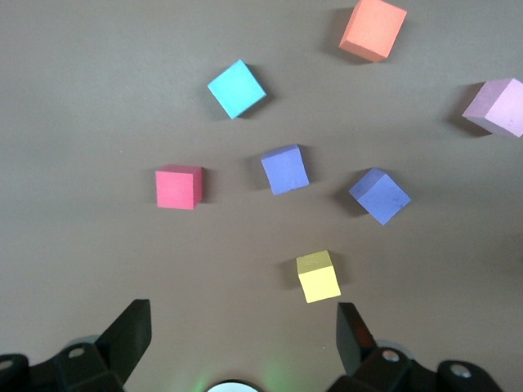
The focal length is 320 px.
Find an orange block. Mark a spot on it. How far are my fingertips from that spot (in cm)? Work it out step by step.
Where the fingertips would meet: pixel (244, 319), depth: about 16.4 cm
Orange block: pixel (377, 20), depth: about 41.8 cm
Forward = object depth - fingertip depth = 41.8 - 16.4 = 25.4 cm
Right of the fingertips: about 16.1 cm
Down from the fingertips: about -30.0 cm
Straight-line distance = sqrt(forward^2 + right^2 + down^2) = sqrt(25.4^2 + 16.1^2 + (-30.0)^2) = 42.5 cm
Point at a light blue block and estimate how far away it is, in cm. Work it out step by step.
Pixel: (282, 163)
Edges: (278, 150), (291, 189)
Apparent size = sqrt((291 - 278)^2 + (189 - 150)^2) = 41 px
Physical size: about 6.4 cm
Depth = focal length * physical size / apparent size = 320 * 6.4 / 41 = 50.0 cm
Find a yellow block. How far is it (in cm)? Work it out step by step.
Pixel: (316, 273)
Edges: (311, 254), (323, 298)
Apparent size = sqrt((323 - 311)^2 + (298 - 254)^2) = 46 px
Physical size: about 7.8 cm
Depth = focal length * physical size / apparent size = 320 * 7.8 / 46 = 54.3 cm
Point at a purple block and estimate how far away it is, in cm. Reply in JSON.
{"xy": [496, 108], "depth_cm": 44.3}
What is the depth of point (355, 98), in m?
0.502
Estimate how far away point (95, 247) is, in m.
0.600
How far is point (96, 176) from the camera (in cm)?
55.9
